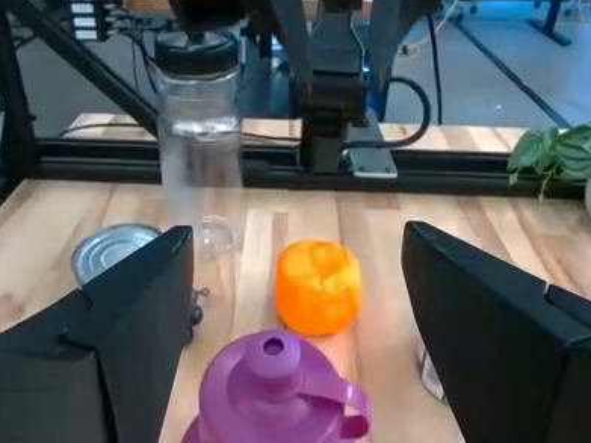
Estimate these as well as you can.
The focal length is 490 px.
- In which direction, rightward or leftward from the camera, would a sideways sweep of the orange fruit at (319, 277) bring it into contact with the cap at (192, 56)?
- leftward
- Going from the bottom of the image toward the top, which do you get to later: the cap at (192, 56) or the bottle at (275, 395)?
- the cap
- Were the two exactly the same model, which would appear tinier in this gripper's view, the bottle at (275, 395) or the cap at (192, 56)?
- the cap
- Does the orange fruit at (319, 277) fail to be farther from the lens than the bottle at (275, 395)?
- no
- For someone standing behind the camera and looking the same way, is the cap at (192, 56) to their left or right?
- left
